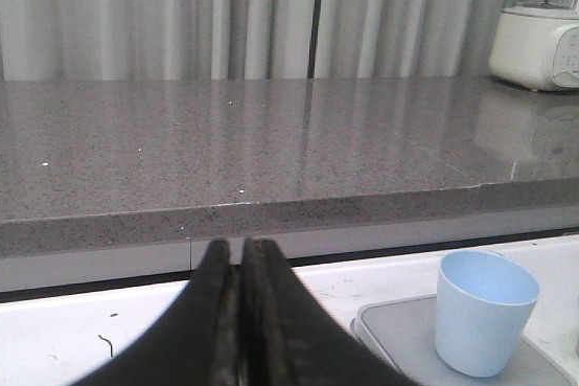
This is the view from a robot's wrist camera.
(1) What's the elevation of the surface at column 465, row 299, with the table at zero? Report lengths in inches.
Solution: Roughly 4.6 inches.
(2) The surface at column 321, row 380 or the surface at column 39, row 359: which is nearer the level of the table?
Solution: The surface at column 39, row 359.
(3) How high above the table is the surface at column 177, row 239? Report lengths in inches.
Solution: Roughly 2.2 inches.
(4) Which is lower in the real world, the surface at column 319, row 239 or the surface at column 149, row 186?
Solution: The surface at column 319, row 239.
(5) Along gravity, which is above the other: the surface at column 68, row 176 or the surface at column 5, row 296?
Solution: The surface at column 68, row 176.
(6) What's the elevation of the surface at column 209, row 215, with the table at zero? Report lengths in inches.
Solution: Roughly 3.3 inches.
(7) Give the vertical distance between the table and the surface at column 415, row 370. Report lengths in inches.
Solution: Roughly 1.5 inches.
